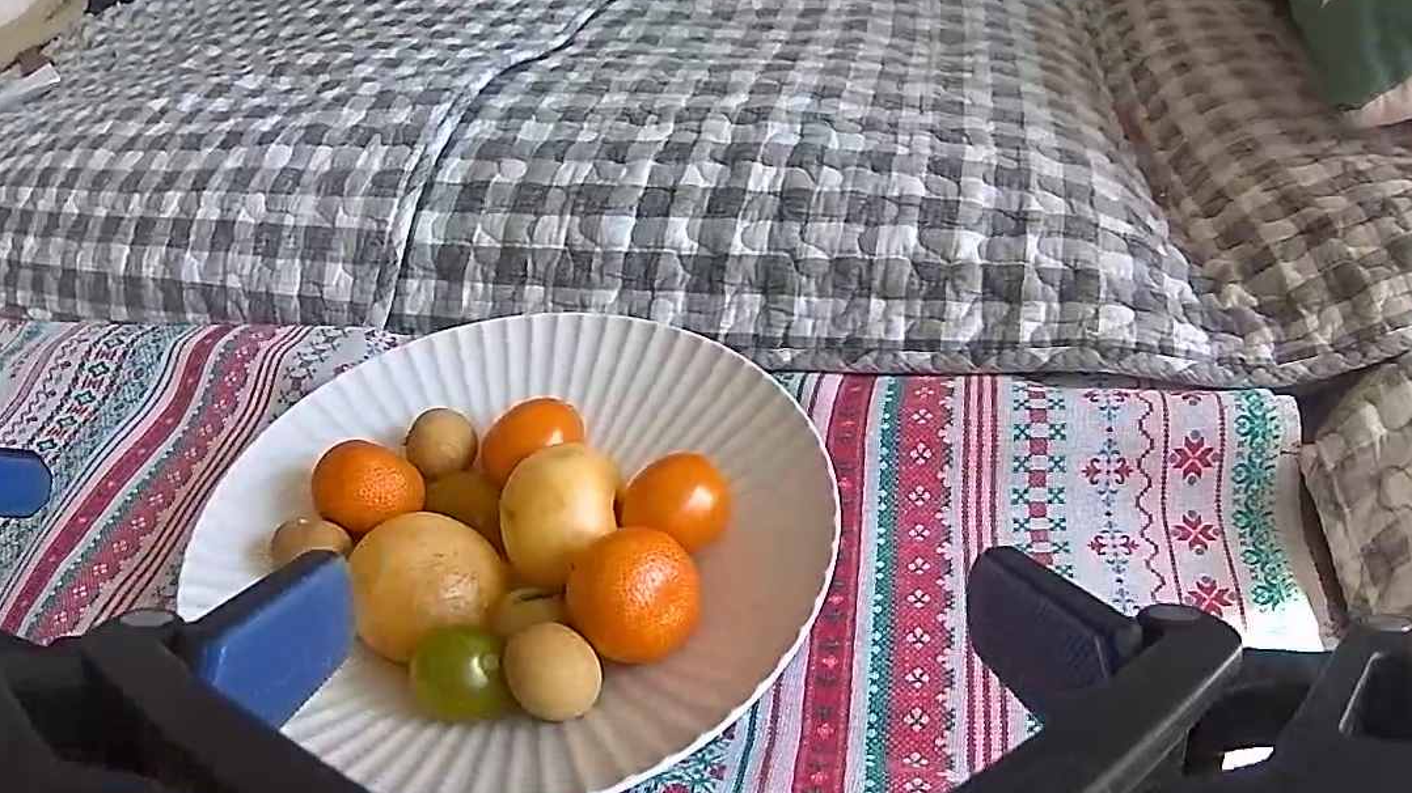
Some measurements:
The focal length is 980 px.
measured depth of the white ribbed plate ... 34.9 cm.
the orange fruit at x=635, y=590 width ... 3.6 cm.
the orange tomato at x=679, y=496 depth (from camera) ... 28.7 cm.
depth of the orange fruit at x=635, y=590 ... 25.4 cm.
